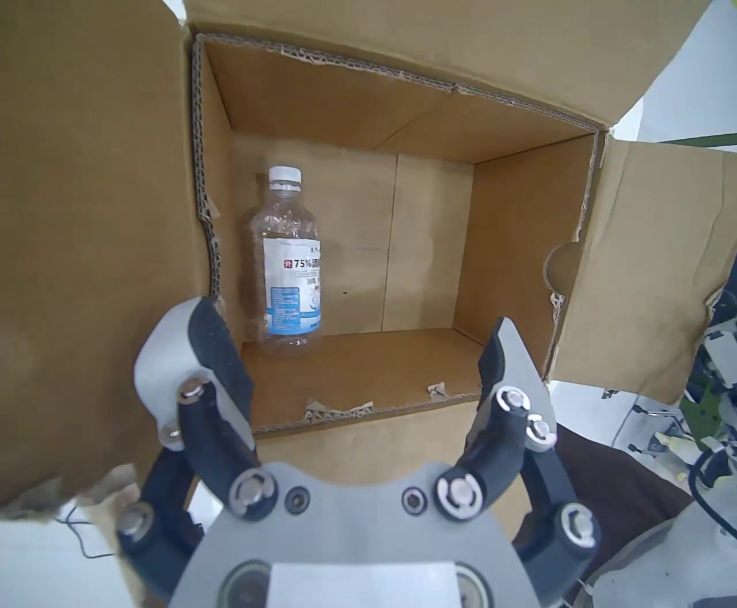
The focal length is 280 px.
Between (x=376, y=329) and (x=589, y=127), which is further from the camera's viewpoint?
(x=376, y=329)

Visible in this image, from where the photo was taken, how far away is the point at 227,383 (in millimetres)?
93

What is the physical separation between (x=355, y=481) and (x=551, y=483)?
0.573 feet

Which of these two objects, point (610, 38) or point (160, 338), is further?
point (610, 38)

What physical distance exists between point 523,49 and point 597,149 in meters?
0.115

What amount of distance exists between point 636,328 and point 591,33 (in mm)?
243

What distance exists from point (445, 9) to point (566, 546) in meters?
0.231

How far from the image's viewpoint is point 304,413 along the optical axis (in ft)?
0.700

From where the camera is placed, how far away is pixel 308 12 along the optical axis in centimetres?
12.5

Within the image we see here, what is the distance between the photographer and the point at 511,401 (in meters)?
0.083

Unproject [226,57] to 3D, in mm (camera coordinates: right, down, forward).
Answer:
(-73, -138, 142)

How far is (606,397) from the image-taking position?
181.0 cm

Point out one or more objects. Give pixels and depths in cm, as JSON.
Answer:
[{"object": "bottle", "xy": [287, 272], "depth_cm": 25.1}]

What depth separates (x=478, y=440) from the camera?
0.244 ft

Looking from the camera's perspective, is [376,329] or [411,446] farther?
[376,329]

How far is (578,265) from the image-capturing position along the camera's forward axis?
0.241m

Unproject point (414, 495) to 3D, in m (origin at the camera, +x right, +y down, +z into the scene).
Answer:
(0.012, 0.040, 0.058)

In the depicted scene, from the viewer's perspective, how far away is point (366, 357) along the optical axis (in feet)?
0.993
